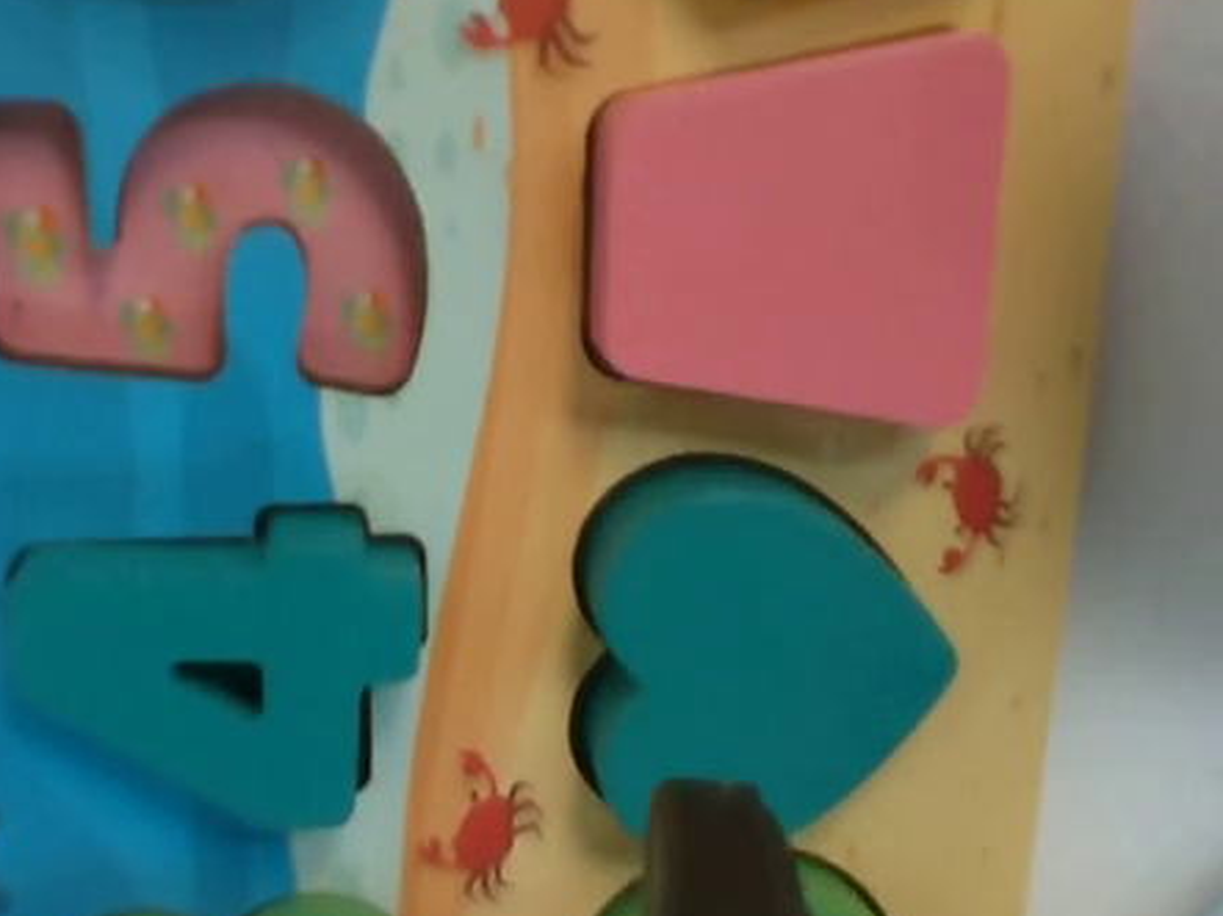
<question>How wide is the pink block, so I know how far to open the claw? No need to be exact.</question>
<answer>The width of the pink block is 4 cm.</answer>
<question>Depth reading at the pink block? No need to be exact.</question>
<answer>The pink block has a depth from the camera of 15 cm.</answer>
